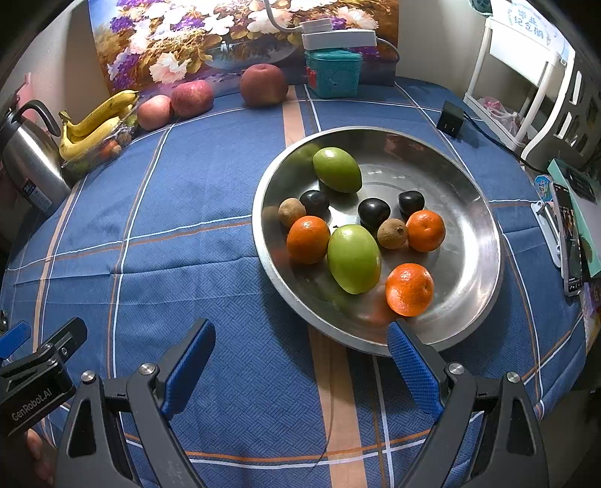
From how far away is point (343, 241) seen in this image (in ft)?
0.53

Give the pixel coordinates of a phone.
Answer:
(568, 240)

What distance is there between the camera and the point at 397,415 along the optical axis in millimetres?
134

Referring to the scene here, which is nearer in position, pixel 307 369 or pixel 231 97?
pixel 307 369

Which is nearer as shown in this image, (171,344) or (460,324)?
(460,324)

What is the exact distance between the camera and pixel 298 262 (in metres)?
0.18

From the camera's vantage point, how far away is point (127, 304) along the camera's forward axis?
181 millimetres

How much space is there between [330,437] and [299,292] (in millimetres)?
115

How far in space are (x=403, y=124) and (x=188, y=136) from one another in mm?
330

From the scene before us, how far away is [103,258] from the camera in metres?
0.20

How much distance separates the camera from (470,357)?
146 mm

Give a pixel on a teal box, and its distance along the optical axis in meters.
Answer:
(332, 73), 0.274 meters

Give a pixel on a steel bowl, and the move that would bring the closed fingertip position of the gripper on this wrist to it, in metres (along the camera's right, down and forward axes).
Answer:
(469, 240), offset (0.172, -0.055, 0.059)

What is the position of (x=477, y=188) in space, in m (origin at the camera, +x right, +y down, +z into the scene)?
(0.191, -0.075, 0.185)

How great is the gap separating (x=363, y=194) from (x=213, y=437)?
10.33 inches

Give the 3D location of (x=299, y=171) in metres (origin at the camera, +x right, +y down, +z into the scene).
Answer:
(0.000, -0.087, 0.220)

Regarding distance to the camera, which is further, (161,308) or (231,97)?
(231,97)

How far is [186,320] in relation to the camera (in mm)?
175

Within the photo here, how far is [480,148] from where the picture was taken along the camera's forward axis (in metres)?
0.27

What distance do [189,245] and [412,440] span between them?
0.26 meters
